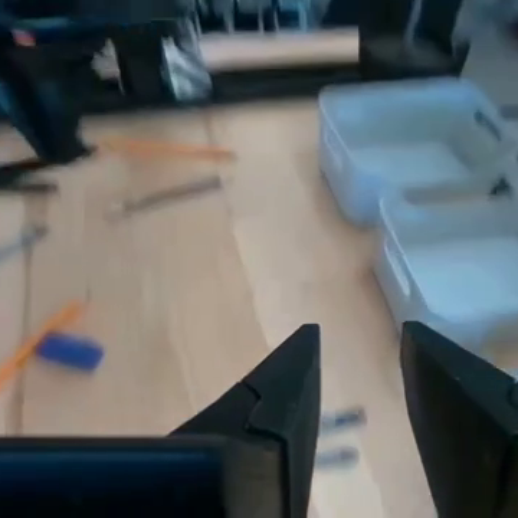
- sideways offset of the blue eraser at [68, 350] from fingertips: Left 208 mm
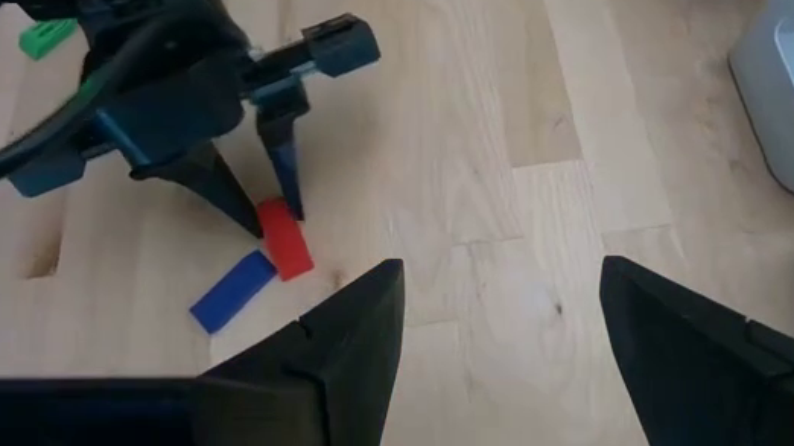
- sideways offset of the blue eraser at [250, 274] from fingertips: Left 130 mm
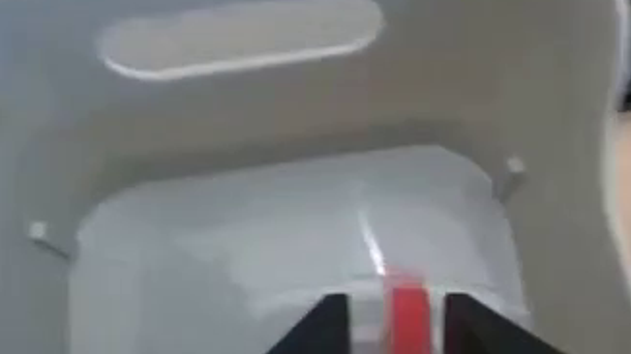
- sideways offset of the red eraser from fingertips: Right 6 mm
